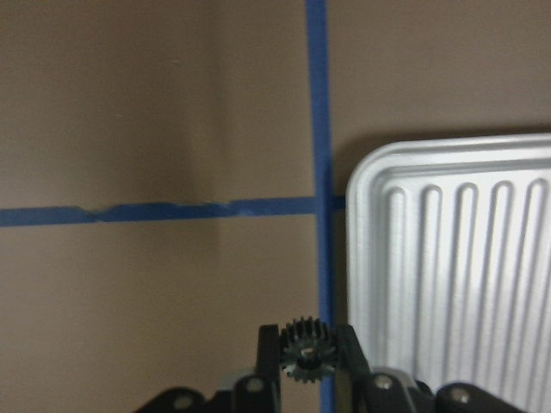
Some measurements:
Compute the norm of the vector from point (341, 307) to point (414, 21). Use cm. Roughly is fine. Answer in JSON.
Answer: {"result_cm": 17}
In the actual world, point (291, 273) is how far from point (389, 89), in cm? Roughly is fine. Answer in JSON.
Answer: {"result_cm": 12}
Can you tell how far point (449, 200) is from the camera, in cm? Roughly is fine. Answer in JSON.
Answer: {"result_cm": 23}
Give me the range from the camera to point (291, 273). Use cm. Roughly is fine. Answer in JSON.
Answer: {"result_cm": 24}
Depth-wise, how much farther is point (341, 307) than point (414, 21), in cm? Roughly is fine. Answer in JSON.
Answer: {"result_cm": 5}
